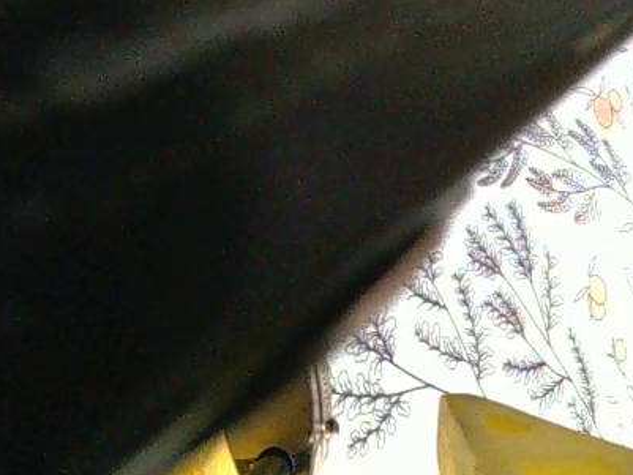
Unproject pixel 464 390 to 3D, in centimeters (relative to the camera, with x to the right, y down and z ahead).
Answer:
(3.4, 3.5, 14.2)

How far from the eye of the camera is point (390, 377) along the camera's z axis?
0.129m

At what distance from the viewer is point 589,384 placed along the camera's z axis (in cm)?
17.3

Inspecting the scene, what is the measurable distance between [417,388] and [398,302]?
0.062ft

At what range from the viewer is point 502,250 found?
0.515ft

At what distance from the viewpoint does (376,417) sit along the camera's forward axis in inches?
4.93

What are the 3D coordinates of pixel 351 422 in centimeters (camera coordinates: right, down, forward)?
(0.7, 3.6, 12.2)

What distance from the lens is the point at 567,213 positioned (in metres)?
0.177

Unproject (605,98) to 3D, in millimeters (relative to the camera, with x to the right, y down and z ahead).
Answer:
(97, -47, 201)

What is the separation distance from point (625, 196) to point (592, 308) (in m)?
0.046

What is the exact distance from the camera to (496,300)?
0.501 ft

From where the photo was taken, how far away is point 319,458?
116mm

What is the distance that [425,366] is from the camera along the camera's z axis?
0.135 metres

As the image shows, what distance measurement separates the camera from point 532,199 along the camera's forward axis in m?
0.168
